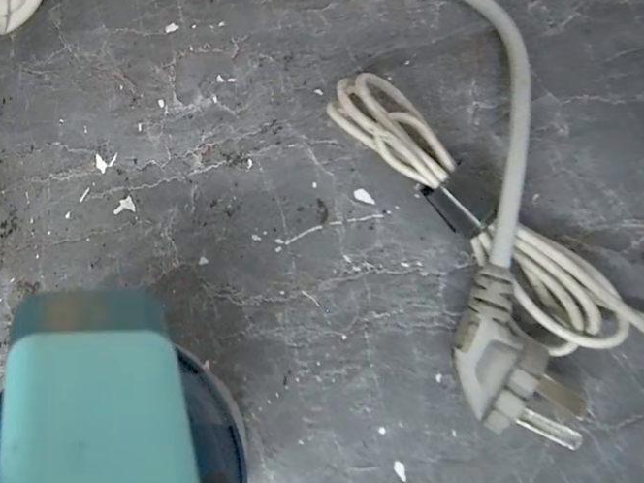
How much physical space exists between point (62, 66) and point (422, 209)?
189 millimetres

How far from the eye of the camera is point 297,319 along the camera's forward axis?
31.0 centimetres

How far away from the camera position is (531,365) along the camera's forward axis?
28.8 cm

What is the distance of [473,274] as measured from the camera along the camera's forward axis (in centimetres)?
31.2

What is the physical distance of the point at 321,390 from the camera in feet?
1.01

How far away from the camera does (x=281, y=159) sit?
317 mm

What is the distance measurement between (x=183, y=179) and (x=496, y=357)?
0.474 ft

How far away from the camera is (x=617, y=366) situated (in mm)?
311

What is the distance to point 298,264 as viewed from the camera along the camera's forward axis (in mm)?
313

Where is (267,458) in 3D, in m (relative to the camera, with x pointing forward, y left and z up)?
(0.304, 0.027, -0.086)

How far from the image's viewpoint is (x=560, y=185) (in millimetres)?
318

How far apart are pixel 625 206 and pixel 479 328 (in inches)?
3.24

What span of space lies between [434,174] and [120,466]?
0.786ft

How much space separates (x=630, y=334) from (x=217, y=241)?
0.538 feet

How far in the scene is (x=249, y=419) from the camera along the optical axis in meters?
0.31

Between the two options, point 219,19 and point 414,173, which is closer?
point 414,173

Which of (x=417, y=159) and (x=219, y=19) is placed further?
(x=219, y=19)

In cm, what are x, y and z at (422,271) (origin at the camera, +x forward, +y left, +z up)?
(31.3, -3.8, -1.0)

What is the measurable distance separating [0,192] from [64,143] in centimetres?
4.2

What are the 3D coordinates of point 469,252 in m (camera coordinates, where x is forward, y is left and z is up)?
(0.314, -0.057, -0.002)
